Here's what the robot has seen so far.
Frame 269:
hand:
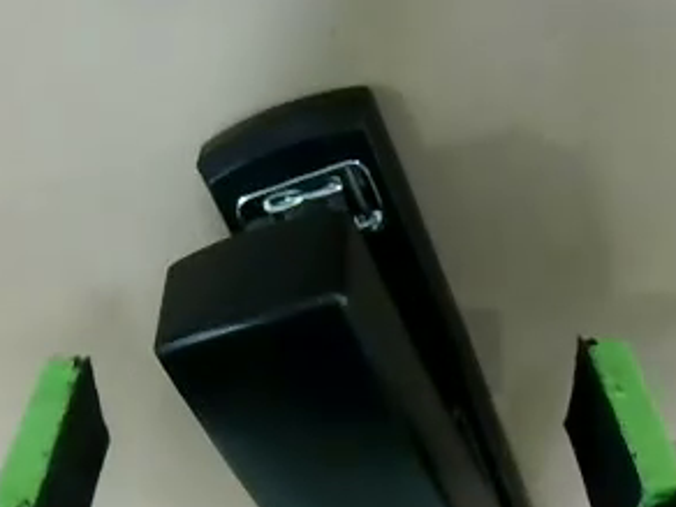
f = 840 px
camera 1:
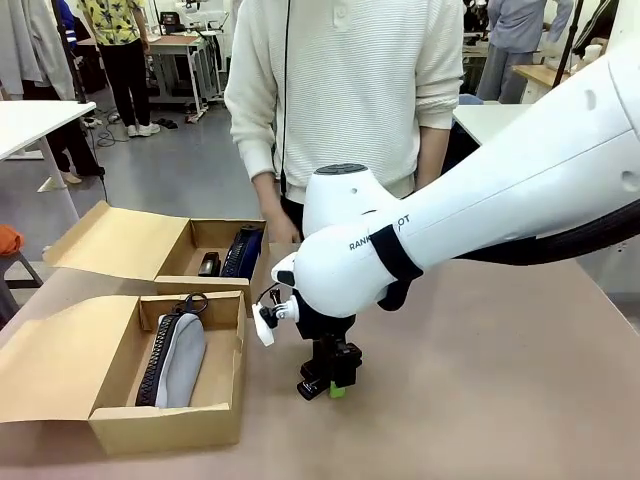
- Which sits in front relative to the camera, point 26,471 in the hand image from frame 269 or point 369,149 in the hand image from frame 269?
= point 26,471 in the hand image from frame 269
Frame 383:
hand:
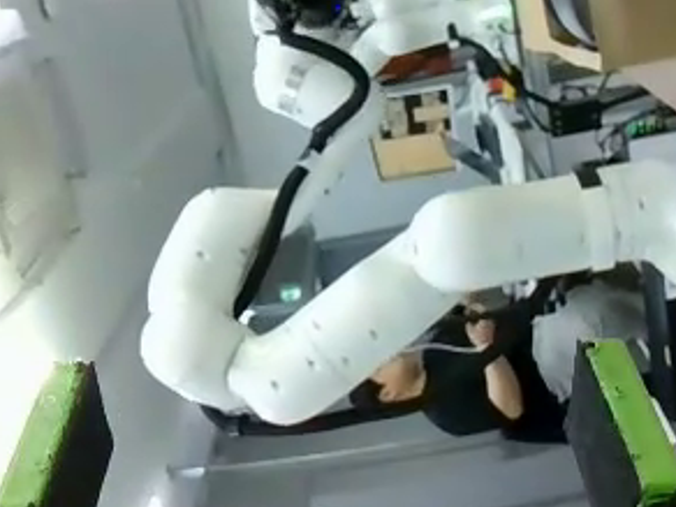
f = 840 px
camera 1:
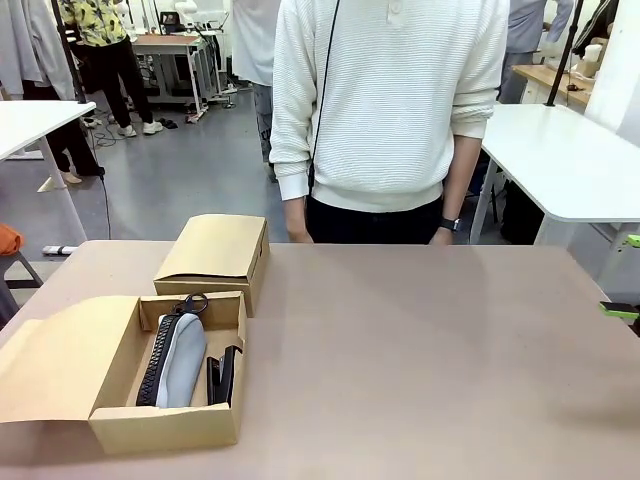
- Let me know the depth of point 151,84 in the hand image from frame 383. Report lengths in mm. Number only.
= 4696
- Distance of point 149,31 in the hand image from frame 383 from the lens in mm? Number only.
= 4772
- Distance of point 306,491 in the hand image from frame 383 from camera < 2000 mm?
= no
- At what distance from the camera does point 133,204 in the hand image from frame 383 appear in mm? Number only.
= 4127
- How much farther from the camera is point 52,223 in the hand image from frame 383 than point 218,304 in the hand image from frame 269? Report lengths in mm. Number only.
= 3052
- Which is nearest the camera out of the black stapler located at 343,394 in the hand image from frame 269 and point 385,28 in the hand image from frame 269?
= black stapler located at 343,394 in the hand image from frame 269
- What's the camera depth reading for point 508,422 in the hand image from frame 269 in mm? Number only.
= 170
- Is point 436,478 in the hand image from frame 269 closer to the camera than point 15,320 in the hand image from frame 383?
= yes
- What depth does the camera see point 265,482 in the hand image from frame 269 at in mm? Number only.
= 125
